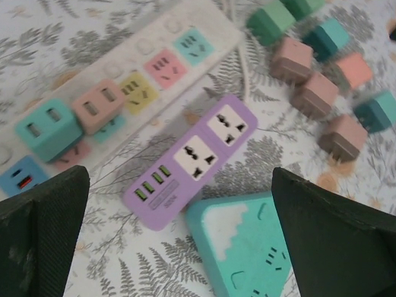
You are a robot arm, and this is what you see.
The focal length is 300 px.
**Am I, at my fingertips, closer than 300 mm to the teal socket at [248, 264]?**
yes

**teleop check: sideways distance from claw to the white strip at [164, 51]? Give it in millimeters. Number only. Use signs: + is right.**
-16

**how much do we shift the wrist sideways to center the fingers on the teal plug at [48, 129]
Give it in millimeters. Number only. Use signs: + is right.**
-96

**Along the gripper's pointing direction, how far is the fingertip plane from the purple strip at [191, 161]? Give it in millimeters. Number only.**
85

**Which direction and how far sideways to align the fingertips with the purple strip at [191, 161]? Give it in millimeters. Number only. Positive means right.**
+12

